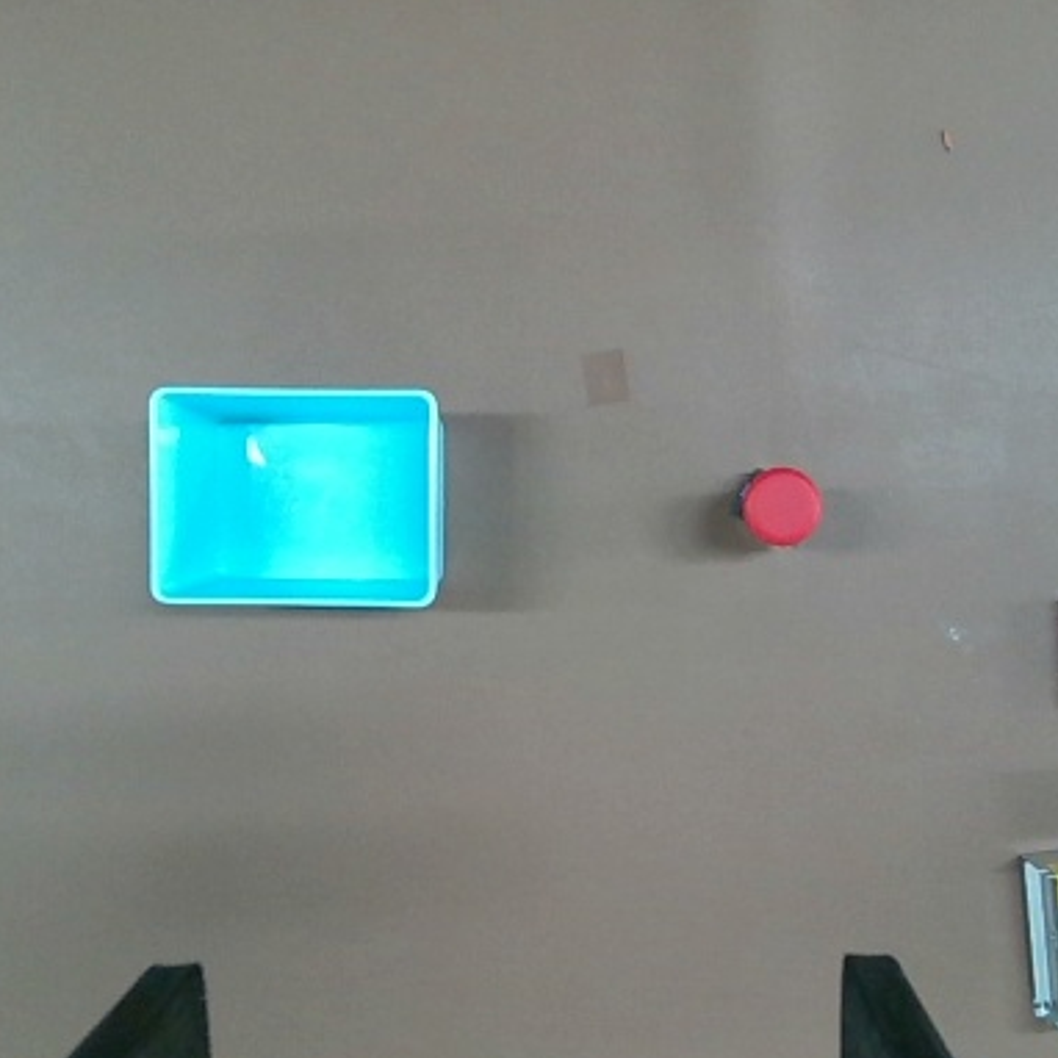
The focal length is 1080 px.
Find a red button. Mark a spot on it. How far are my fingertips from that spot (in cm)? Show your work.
Where the fingertips would meet: pixel (531, 985), depth ≈ 16.4 cm
Red button: pixel (785, 499), depth ≈ 52.6 cm
Ahead = object depth - fingertip depth = 52.6 - 16.4 = 36.2 cm
Right of the fingertips ≈ 10.2 cm
Down from the fingertips ≈ -10.1 cm
Total distance = √(ahead² + right² + down²) = √(36.2² + 10.2² + (-10.1)²) = 38.9 cm
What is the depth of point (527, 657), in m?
0.607
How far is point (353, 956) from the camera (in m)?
0.615
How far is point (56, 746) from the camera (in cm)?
60.9
